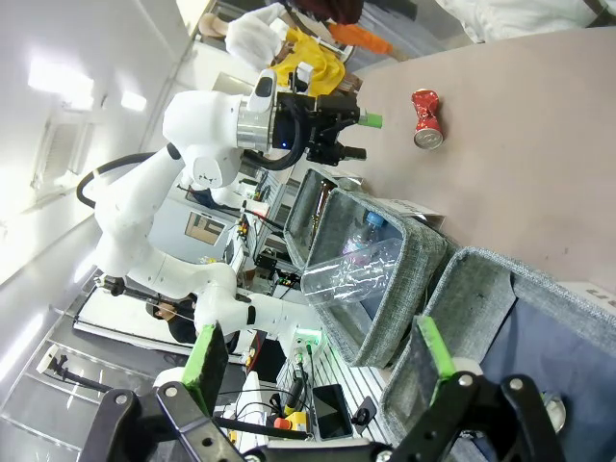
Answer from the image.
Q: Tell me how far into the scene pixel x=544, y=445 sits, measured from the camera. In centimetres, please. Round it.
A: 6cm
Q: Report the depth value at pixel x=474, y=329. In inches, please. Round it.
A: 14in
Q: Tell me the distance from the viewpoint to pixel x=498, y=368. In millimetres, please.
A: 324mm
